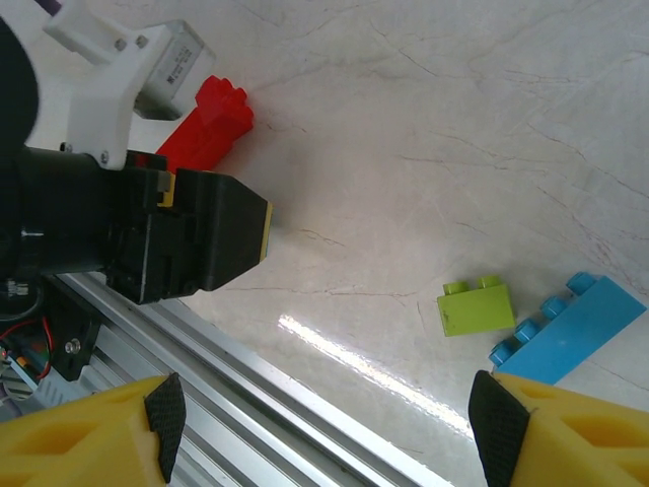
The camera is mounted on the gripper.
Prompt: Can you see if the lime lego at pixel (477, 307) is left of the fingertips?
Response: nope

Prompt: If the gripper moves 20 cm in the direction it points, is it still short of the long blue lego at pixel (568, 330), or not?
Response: nope

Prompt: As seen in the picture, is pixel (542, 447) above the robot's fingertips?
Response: nope

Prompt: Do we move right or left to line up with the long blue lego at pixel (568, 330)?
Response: right

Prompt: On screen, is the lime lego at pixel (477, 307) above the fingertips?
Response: yep

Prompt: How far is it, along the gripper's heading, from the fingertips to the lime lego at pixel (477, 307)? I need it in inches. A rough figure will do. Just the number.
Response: 3

